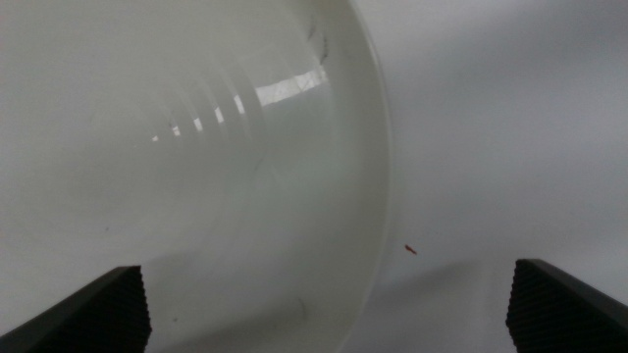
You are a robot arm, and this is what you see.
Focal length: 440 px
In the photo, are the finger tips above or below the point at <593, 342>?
above

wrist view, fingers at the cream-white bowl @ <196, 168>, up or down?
up

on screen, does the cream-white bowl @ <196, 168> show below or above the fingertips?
above

